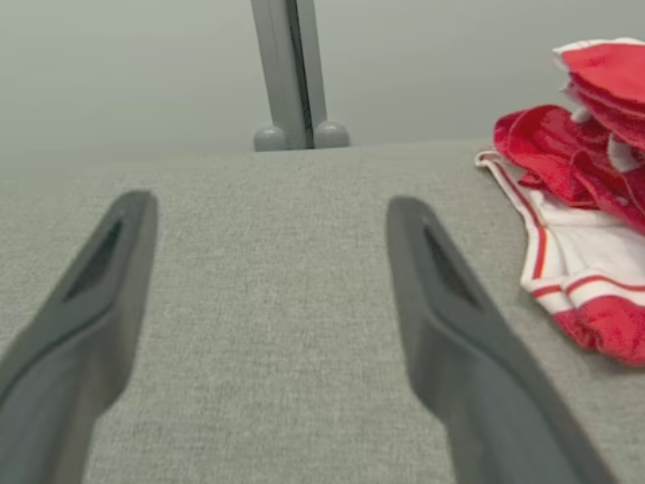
Which lies at the greater depth: the surface at 591,397 or the surface at 254,125?
The surface at 254,125.

Which has the larger distance to the camera, the surface at 257,418 or the surface at 106,113?
The surface at 106,113.

How far into the scene is the surface at 214,222, counting from the camera?
About 14.9 inches.

How far do you reckon the surface at 257,418 is from the surface at 106,113?
About 23.3 inches.

